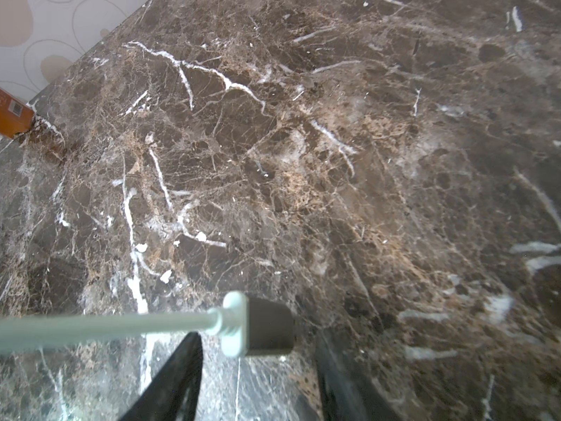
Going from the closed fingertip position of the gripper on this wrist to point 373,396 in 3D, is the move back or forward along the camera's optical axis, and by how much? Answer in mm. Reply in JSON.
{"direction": "back", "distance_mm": 29}

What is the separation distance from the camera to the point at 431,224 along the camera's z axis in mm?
152

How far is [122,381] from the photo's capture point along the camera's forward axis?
0.513ft

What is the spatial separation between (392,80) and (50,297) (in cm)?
34.7

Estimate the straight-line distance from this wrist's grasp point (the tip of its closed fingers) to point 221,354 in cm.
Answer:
7.2

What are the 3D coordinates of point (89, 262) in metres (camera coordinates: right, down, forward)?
(-0.176, 0.045, 0.202)

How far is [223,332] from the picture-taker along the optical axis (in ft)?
0.31

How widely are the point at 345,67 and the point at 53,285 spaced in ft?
1.08

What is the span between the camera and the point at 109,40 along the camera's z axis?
36.9 centimetres

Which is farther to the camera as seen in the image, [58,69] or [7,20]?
[58,69]

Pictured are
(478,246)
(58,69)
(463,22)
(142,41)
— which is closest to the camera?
(478,246)

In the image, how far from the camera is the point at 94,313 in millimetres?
182

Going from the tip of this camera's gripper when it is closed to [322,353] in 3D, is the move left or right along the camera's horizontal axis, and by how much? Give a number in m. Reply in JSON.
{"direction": "right", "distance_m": 0.025}

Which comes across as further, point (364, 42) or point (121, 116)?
point (121, 116)

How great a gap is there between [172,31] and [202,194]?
0.27m

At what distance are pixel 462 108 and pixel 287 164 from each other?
125 millimetres

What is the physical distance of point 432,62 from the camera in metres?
0.20

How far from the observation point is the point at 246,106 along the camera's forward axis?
229 millimetres

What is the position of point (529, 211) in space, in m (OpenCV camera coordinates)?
(0.136, 0.000, 0.144)

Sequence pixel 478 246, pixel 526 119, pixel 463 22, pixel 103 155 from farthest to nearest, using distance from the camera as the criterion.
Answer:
1. pixel 103 155
2. pixel 463 22
3. pixel 526 119
4. pixel 478 246

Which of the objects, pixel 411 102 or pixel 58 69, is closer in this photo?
pixel 411 102

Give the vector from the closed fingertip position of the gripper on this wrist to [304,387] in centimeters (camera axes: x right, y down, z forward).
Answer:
(2.3, 4.3, 4.0)

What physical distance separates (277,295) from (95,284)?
0.535ft

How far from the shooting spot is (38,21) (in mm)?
362

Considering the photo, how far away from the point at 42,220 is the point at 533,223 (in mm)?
415

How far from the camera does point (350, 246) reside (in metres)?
0.16

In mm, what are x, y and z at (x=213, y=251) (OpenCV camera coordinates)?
(-52, 29, 178)
